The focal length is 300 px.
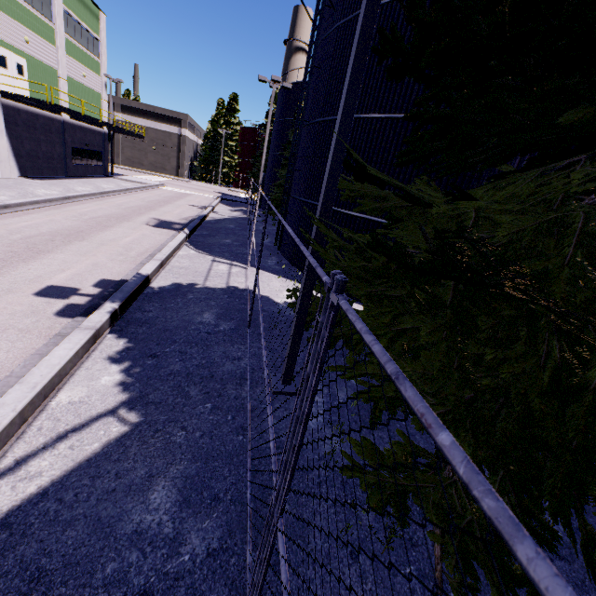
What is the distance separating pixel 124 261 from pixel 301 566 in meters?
10.3

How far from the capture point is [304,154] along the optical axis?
13188 mm

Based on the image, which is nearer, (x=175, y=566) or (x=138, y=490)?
(x=175, y=566)

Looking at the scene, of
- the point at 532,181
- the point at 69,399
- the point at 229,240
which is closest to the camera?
the point at 532,181

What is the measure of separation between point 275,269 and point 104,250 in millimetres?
6424

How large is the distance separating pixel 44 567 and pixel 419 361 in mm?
4374

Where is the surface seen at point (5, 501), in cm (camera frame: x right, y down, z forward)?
(-317, 220, 323)

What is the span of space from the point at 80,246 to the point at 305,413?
40.9 feet

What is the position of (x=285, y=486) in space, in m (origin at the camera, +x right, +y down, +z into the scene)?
(-0.08, 1.15, 1.81)

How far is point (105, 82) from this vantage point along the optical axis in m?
31.3

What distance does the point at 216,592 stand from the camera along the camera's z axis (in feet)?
8.84

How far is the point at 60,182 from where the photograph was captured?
23281 millimetres

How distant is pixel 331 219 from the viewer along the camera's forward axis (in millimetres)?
11453

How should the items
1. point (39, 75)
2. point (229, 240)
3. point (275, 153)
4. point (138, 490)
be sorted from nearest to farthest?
point (138, 490) → point (229, 240) → point (39, 75) → point (275, 153)

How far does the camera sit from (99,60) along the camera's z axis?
1177 inches

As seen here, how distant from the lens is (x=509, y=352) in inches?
126

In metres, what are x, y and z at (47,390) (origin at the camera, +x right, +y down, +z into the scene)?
(-3.70, 1.37, 4.39)

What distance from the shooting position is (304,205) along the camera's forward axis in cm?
1293

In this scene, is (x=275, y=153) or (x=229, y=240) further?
(x=275, y=153)

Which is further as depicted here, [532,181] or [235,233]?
[235,233]

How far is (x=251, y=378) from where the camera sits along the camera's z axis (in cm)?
562

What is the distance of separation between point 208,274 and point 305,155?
22.4ft

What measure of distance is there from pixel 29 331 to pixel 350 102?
6976mm
